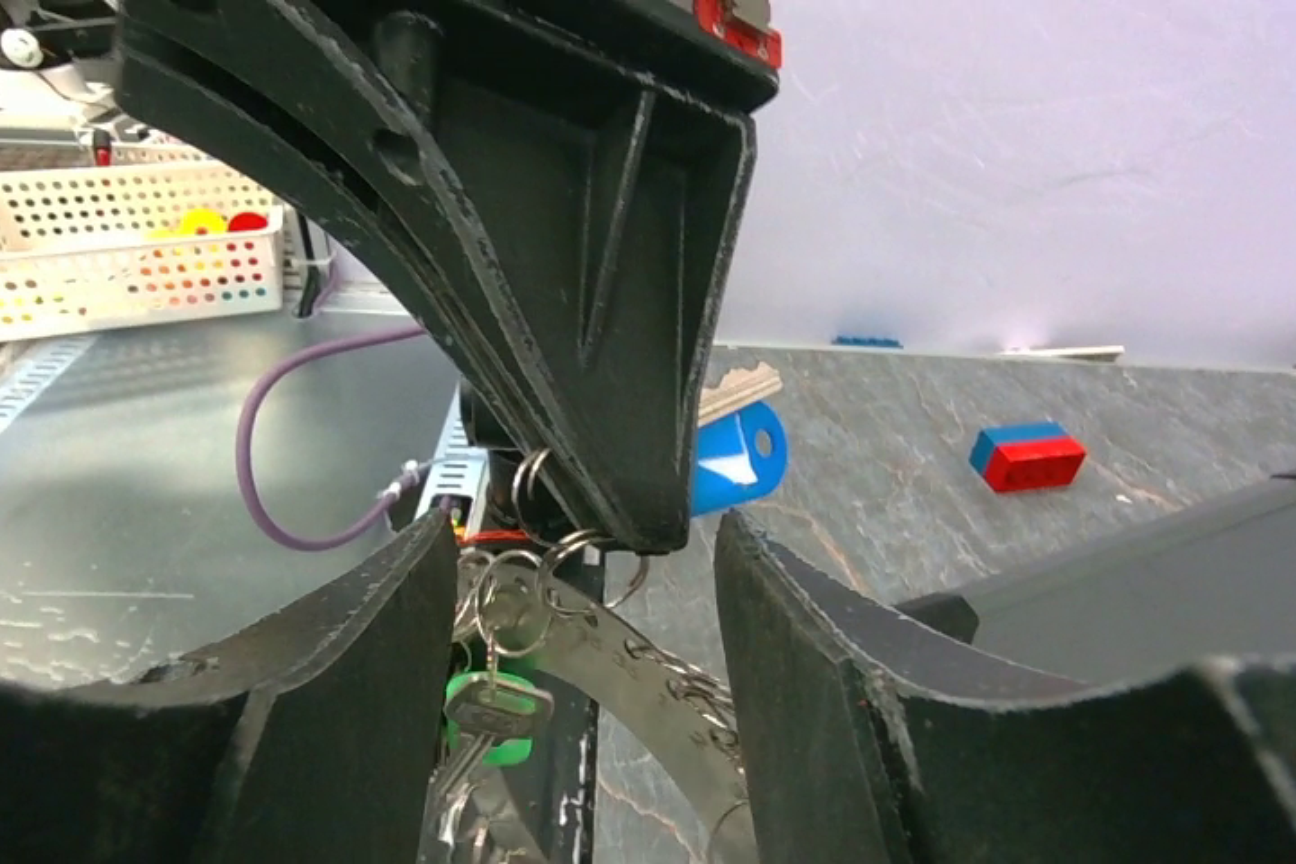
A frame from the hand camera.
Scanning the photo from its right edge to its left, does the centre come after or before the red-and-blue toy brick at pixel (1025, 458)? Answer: after
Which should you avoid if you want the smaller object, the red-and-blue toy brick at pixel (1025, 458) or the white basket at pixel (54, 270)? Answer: the white basket
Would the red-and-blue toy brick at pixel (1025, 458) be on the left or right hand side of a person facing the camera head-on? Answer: left
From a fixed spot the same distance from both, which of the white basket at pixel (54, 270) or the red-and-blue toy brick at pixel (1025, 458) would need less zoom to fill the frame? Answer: the white basket
